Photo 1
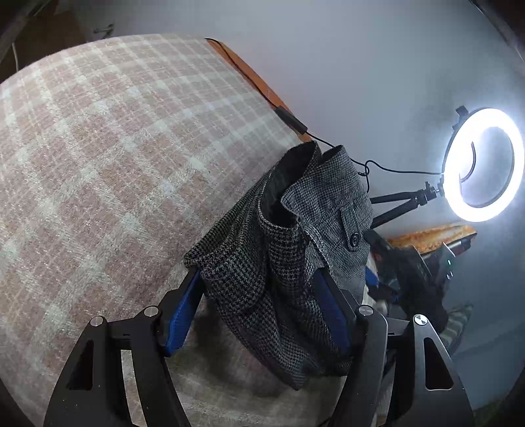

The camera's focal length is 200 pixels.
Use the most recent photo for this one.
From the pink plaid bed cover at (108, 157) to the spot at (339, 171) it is 22.6 centimetres.
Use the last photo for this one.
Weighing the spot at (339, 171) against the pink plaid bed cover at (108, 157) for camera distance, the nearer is the pink plaid bed cover at (108, 157).
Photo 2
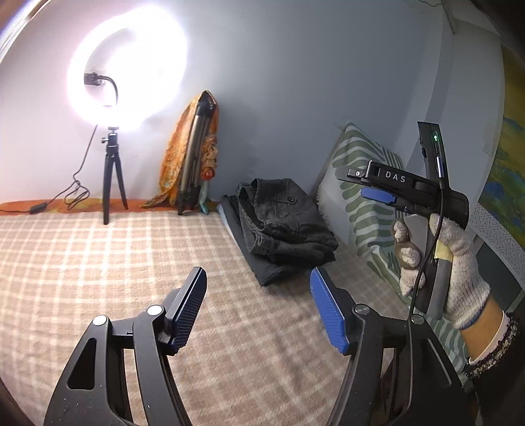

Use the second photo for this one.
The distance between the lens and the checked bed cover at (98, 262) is 27.6 centimetres.
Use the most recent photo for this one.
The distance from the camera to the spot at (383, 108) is 67.7 centimetres.
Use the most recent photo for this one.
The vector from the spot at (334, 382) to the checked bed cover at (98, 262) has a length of 45.5 centimetres.
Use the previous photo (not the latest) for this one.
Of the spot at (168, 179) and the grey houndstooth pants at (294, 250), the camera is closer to the grey houndstooth pants at (294, 250).
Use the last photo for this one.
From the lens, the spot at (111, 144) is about 32.3 centimetres away.
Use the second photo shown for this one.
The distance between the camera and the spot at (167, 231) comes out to 42.0 centimetres.
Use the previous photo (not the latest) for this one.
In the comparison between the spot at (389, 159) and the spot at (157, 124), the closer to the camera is the spot at (157, 124).
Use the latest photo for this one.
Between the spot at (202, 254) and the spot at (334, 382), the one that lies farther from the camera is the spot at (202, 254).
